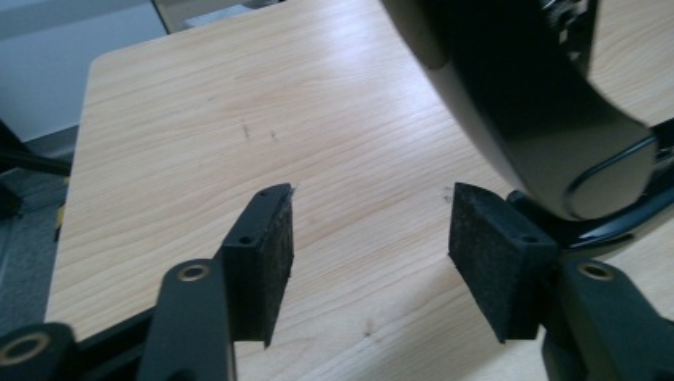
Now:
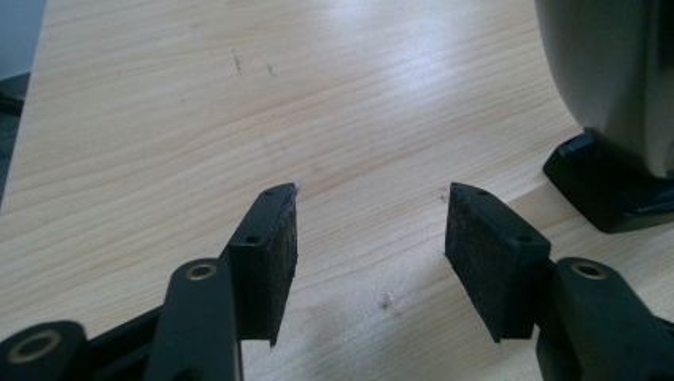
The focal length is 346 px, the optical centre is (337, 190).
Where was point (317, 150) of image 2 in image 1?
[312, 204]
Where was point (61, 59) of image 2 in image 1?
[100, 133]
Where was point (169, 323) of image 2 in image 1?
on the gripper
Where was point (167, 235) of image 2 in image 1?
hidden
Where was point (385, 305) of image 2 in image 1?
[368, 333]
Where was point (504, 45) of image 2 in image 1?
hidden
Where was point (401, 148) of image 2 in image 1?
[383, 200]
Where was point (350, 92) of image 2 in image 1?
[340, 153]
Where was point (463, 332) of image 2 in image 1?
[432, 354]
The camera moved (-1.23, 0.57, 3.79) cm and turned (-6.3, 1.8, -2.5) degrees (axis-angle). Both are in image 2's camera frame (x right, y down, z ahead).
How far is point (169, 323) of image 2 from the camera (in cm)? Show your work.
In image 1: it moves with the camera, so can't triangulate
Depth by eye ≈ 5.6 cm
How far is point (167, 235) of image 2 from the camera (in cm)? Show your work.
In image 1: hidden, so can't triangulate
Depth by eye ≈ 17.2 cm
